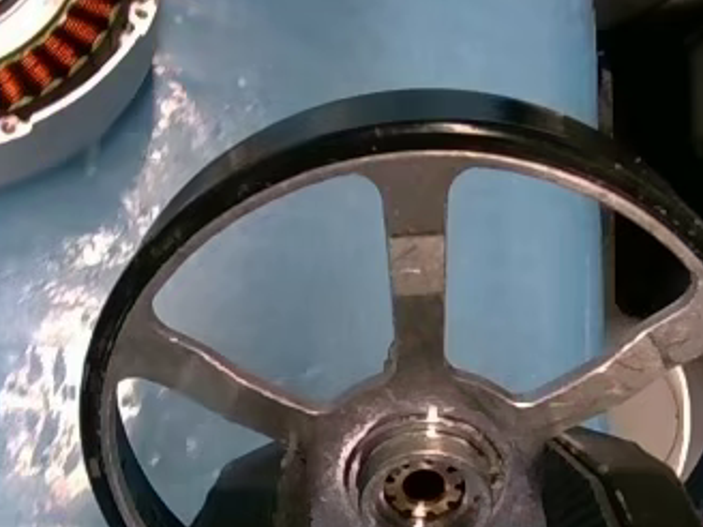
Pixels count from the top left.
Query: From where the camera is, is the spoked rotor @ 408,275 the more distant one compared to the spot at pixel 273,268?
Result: No
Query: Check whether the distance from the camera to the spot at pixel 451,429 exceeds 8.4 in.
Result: No
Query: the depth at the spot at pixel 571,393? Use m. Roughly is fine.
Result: 0.09 m
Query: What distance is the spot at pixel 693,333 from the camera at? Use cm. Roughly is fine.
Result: 9 cm
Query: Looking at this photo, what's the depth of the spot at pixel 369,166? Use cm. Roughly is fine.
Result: 8 cm
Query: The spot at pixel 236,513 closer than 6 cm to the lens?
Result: No
